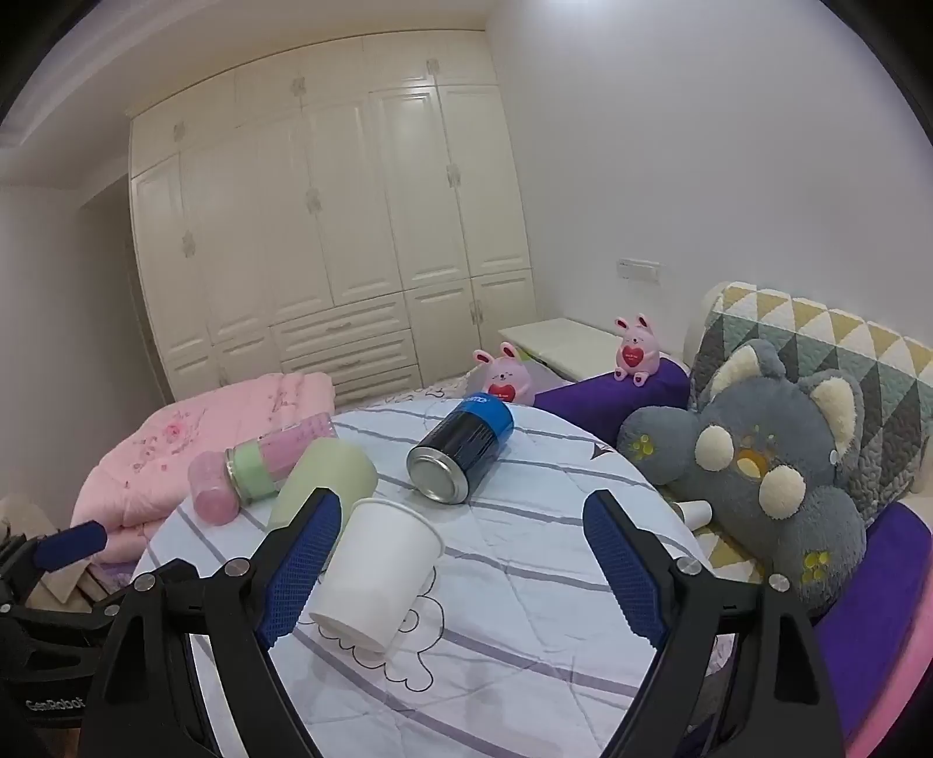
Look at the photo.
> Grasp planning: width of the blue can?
about 6.2 cm
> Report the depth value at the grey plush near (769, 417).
about 47.0 cm
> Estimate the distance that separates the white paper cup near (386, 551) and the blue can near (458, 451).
about 11.9 cm
